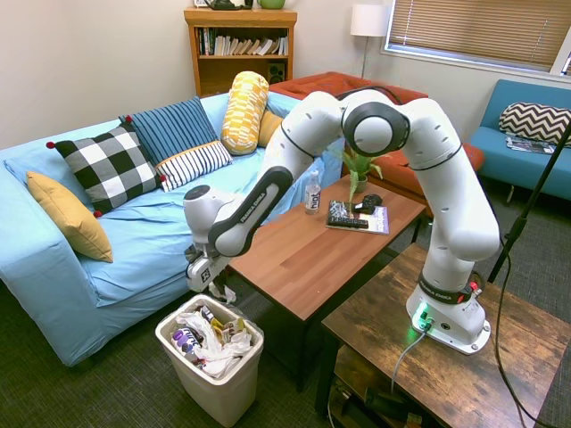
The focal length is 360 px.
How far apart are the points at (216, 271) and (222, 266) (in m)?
0.027
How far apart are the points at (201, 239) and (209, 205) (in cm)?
9.9
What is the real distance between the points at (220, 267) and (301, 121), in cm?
47.1
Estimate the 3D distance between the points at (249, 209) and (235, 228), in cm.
5.4
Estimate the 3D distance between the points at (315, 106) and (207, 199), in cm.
33.4
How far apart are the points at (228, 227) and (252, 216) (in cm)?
6.0
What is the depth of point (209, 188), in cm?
86.7
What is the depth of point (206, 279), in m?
0.942
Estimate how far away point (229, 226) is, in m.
0.785
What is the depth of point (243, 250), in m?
0.811
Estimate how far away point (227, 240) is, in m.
0.791
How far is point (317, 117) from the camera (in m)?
0.719
